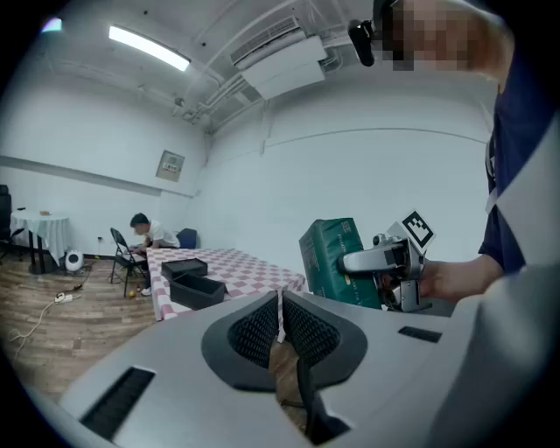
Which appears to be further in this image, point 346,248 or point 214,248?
point 214,248

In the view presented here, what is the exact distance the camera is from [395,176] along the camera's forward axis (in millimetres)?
808

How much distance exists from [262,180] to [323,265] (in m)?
1.48

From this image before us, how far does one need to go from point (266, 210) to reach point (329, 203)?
0.67m

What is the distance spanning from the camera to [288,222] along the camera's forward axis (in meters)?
1.27

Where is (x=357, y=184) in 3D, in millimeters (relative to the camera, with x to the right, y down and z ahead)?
(638, -331, 966)

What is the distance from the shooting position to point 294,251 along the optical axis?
120.7 cm

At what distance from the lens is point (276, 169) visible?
1.43 meters

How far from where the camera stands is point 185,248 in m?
1.93

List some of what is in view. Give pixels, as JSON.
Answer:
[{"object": "person", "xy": [143, 230]}]

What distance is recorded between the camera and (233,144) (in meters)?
1.99

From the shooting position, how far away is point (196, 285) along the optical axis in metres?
0.53

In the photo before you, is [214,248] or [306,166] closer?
[306,166]

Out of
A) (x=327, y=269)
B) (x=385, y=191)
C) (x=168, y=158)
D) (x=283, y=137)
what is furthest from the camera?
(x=168, y=158)

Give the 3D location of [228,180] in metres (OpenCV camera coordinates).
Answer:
(-0.776, -0.673, 1.893)

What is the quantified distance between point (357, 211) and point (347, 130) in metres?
0.81

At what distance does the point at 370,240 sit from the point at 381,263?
36.08 inches

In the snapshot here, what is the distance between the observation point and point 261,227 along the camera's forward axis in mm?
1442
